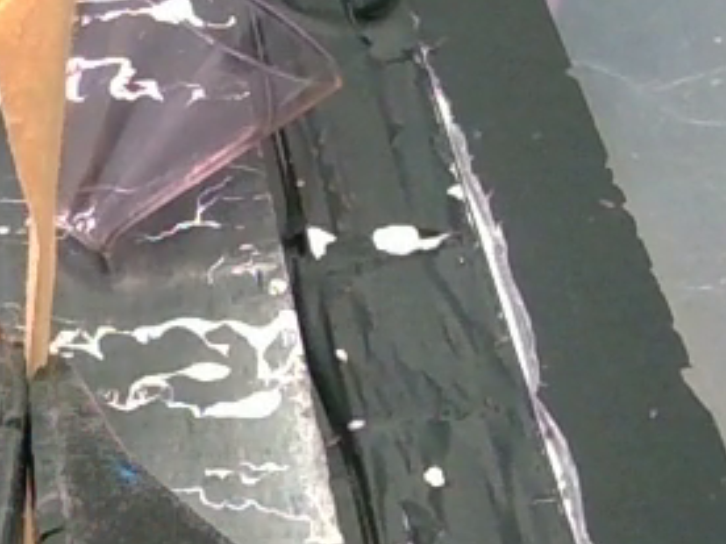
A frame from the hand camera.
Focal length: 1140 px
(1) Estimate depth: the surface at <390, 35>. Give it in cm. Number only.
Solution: 48.8
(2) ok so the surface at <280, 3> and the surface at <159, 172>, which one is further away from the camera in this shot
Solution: surface at <280, 3>
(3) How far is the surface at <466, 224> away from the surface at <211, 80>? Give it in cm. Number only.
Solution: 11.0
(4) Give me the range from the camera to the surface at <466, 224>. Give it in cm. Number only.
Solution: 45.2
